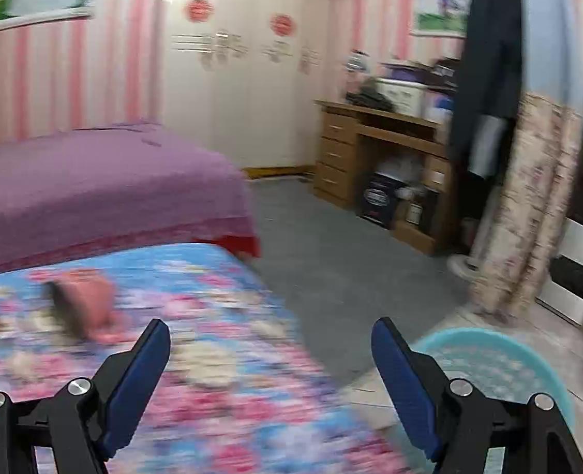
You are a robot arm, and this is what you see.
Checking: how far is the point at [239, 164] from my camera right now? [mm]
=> 2564
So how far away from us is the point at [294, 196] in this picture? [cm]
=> 238.5
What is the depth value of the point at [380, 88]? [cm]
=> 207.2
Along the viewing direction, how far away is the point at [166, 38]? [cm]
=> 182.1
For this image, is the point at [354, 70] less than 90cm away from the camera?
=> no
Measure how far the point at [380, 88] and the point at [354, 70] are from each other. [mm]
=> 266
